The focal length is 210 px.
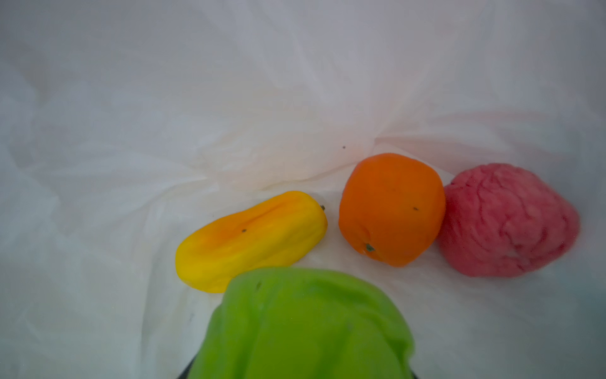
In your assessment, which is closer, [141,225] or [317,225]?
[317,225]

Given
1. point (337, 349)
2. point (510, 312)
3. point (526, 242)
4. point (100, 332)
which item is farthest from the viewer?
point (100, 332)

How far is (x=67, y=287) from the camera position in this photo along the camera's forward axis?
0.213m

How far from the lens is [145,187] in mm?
283

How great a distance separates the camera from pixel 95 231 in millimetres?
253

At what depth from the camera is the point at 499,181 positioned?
5.27 inches

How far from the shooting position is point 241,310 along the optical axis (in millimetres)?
76

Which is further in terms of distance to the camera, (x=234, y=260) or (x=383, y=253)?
(x=234, y=260)

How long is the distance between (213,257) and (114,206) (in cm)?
20.5

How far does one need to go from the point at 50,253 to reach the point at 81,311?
0.342 ft

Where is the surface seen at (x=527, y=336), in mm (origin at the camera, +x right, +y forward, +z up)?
(146, 134, -80)

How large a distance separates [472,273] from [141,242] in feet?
0.999

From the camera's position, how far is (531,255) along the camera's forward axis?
0.124m

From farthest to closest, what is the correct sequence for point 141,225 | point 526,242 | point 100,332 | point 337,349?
point 141,225
point 100,332
point 526,242
point 337,349

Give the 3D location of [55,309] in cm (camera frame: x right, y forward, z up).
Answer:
(-23.0, 20.2, -9.6)

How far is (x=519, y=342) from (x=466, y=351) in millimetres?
32

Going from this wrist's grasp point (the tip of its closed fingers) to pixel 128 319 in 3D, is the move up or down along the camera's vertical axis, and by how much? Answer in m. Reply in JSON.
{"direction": "down", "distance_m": 0.045}

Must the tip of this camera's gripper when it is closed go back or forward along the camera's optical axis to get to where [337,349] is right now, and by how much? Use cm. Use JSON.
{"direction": "back", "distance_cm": 2.8}

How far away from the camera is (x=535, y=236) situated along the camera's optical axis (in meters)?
0.118

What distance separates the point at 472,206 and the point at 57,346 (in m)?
0.340

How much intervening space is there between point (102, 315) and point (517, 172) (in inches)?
13.39

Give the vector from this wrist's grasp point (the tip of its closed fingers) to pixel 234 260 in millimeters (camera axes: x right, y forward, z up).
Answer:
(-47, 68, 8)

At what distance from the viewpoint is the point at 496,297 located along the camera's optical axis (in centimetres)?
14.8

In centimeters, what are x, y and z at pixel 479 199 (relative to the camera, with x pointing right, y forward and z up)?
(11.6, 13.5, 0.1)

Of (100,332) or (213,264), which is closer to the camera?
(213,264)

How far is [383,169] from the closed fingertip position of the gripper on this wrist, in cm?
10.6

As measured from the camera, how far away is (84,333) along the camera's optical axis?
184 millimetres
